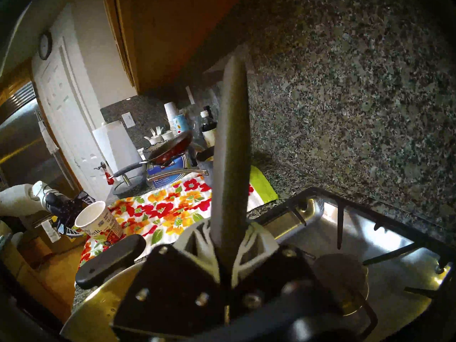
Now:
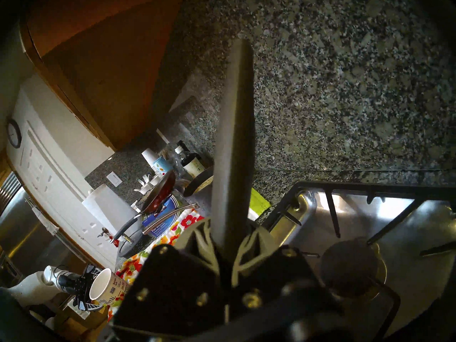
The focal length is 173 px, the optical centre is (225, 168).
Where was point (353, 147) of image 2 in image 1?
[378, 175]
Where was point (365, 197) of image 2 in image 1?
[373, 223]
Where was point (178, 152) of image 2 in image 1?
[203, 116]
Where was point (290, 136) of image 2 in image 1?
[323, 141]
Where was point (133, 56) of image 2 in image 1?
[200, 5]
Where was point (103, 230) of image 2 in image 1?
[101, 165]
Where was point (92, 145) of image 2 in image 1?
[118, 80]
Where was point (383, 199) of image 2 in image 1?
[386, 231]
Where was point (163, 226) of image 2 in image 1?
[165, 180]
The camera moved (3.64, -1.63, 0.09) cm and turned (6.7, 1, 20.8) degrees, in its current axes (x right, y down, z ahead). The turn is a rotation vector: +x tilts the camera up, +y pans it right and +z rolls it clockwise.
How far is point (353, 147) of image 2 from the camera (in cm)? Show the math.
Match in image 1: (378, 175)
Lens distortion: too large to triangulate
Depth ≈ 27.5 cm
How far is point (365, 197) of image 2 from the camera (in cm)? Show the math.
Match in image 1: (373, 223)
Lens distortion: too large to triangulate
Depth ≈ 22.5 cm
